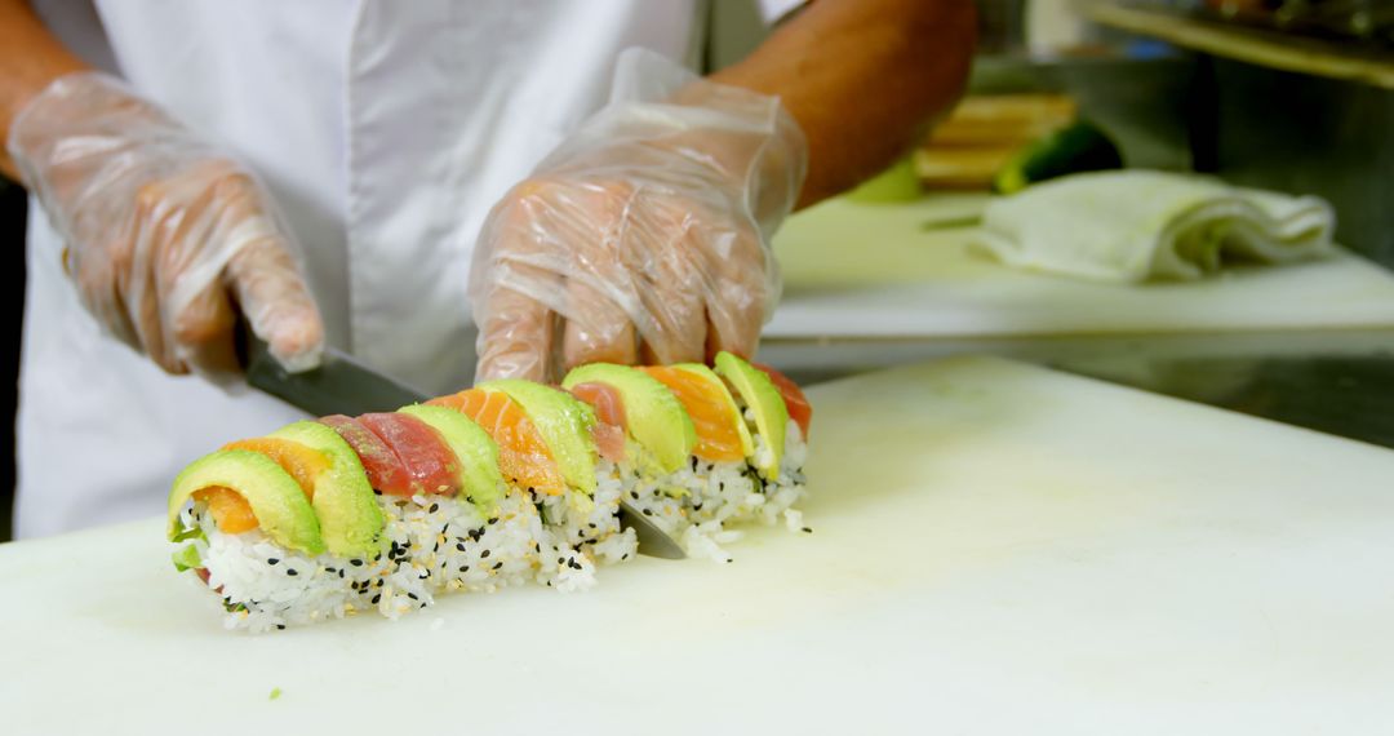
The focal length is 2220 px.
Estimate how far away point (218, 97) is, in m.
0.82
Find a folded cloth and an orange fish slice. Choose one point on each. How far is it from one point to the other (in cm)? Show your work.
Folded cloth: at (1151, 226), depth ≈ 102.2 cm
Orange fish slice: at (510, 438), depth ≈ 62.3 cm
Gap across the image ≈ 27.5 cm
Depth gap = 102.2 − 62.3 = 39.9 cm
Total distance = √(gap across the image² + depth gap²) = √(27.5² + 39.9²) = 48.5 cm
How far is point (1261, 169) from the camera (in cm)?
123.6
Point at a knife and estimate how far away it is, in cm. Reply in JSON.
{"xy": [389, 393], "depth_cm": 69.2}
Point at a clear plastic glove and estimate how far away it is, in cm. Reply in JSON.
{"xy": [640, 231], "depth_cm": 68.5}
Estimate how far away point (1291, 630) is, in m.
0.59
